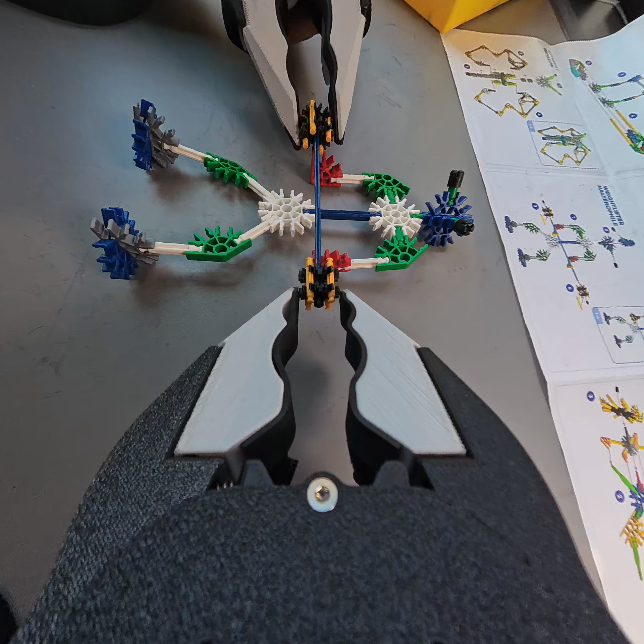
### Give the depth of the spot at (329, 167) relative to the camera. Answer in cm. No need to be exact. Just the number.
19

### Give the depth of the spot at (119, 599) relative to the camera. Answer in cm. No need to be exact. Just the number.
4

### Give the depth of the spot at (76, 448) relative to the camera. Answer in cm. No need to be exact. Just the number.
13

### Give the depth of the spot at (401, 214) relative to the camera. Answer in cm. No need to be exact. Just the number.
19

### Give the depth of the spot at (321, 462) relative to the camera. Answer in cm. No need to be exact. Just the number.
15

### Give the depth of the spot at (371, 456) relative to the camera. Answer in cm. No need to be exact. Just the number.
7

